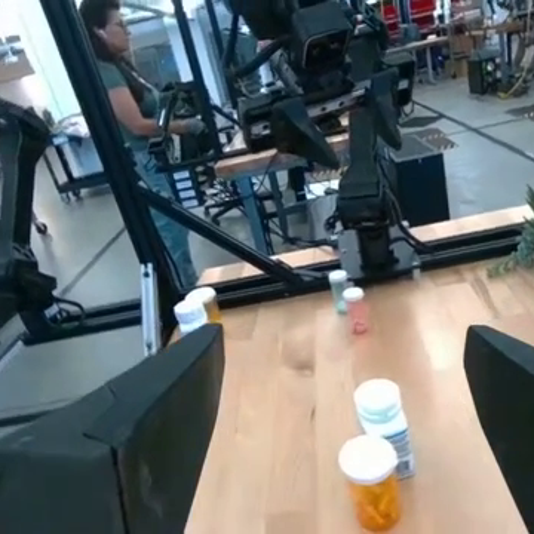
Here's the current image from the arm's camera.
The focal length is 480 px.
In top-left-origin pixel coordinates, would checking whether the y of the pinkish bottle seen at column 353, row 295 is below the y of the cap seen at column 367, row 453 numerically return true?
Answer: Yes.
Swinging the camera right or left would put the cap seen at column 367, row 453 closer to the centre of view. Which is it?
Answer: Right.
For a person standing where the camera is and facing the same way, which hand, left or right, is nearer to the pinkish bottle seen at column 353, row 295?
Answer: Right.
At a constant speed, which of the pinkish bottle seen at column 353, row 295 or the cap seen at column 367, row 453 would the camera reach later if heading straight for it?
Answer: The pinkish bottle.
